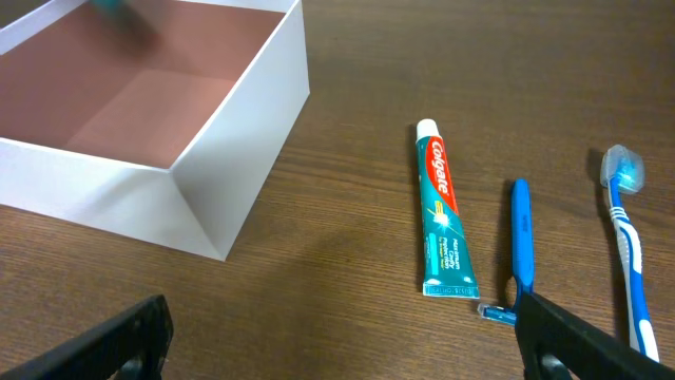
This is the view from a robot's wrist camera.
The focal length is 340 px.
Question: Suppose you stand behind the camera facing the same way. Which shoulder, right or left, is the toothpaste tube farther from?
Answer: left

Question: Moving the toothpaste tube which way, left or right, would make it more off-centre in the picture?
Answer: right

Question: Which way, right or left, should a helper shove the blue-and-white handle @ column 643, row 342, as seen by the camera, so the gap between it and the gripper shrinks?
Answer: left

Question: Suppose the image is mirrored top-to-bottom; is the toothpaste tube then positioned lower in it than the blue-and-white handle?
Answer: yes

